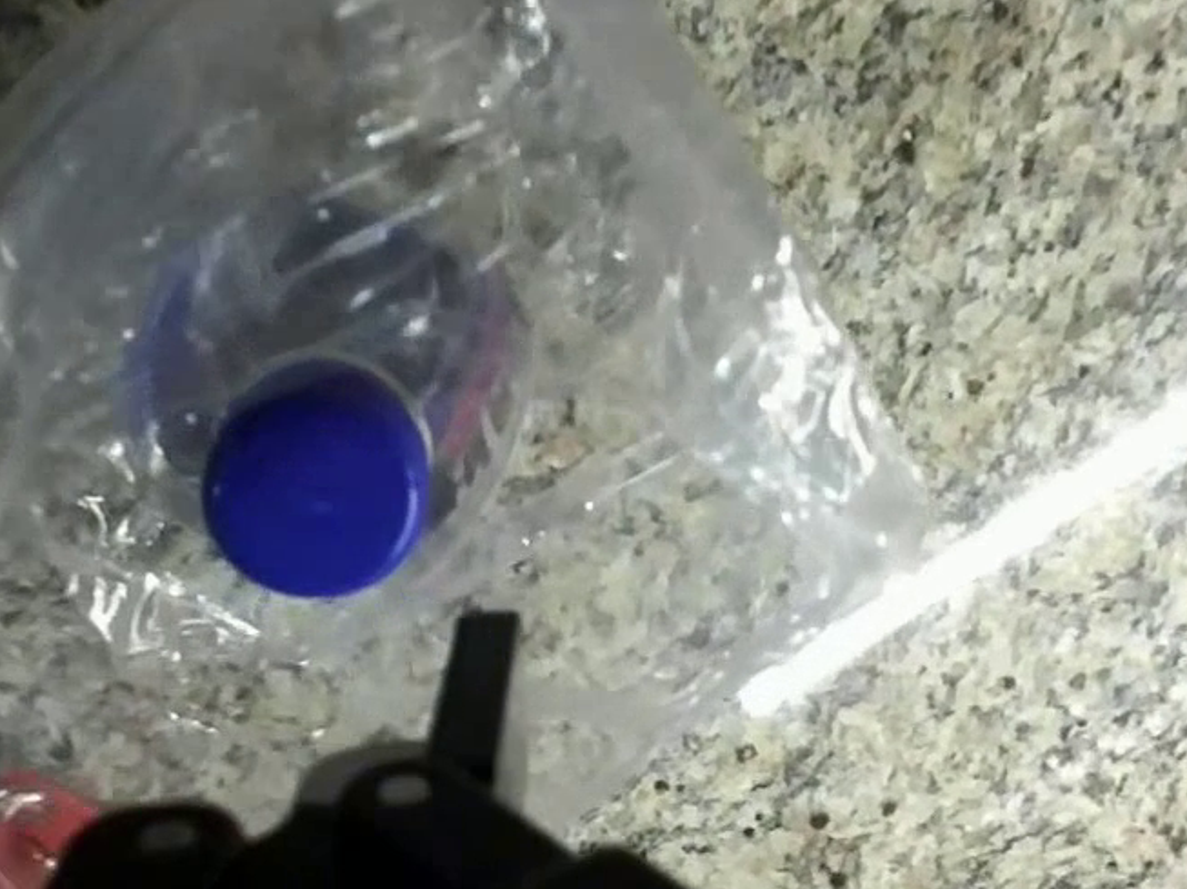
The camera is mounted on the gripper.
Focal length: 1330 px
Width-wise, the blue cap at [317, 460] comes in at 3.0cm.
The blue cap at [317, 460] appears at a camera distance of 18.0cm.
